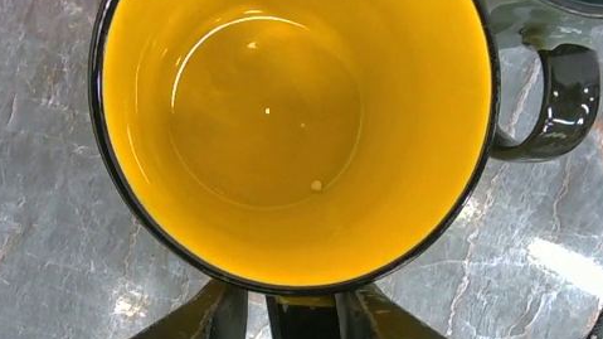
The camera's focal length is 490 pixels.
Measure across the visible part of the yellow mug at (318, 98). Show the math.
Physical size ≈ 8.3 cm
Opposite edges: (91, 98), (496, 98)
Apparent size = 496 − 91 = 405 px
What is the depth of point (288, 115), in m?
0.167
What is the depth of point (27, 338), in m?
0.181
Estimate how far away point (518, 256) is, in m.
0.213
